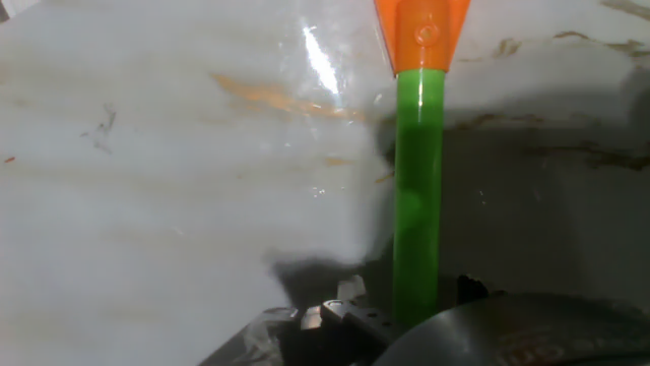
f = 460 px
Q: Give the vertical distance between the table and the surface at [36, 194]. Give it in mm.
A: 0 mm
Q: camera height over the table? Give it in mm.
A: 213 mm
